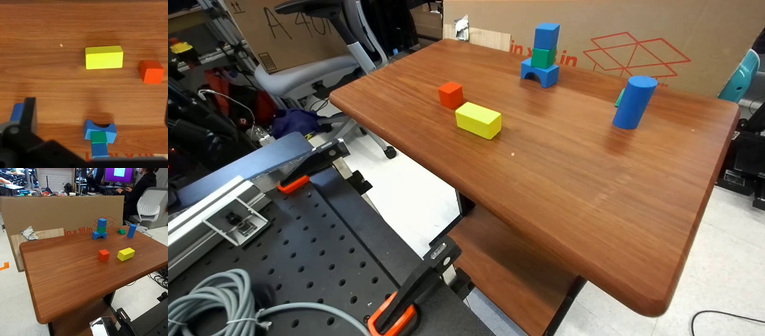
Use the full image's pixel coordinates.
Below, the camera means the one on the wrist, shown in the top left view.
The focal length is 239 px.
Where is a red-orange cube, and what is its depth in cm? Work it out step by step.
Pixel: (152, 72)
Opposite edges: (138, 72), (164, 72)
Span in pixels = 164 - 138 = 26 px
Actual span ≈ 4.3 cm
Depth = focal length * actual span / span in pixels = 239 * 4.3 / 26 = 39.5 cm
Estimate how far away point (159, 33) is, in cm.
40.0
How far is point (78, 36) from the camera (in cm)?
40.8
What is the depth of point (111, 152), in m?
0.550
